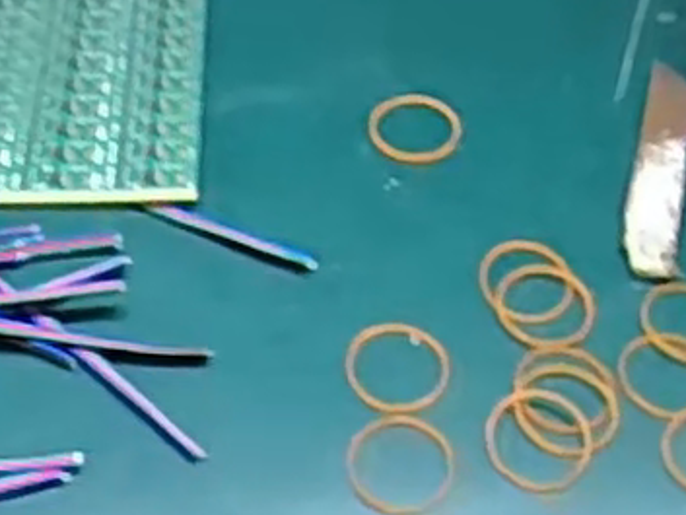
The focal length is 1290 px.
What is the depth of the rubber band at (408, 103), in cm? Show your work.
Edge pixels: (365, 129), (463, 129)
Real span: about 3.6 cm
Span in pixels = 463 - 365 = 98 px
Depth = focal length * real span / span in pixels = 1290 * 3.6 / 98 = 47.4 cm
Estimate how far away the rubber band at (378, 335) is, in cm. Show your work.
Edge pixels: (343, 368), (452, 368)
Real span: about 3.4 cm
Span in pixels = 452 - 343 = 109 px
Depth = focal length * real span / span in pixels = 1290 * 3.4 / 109 = 40.2 cm
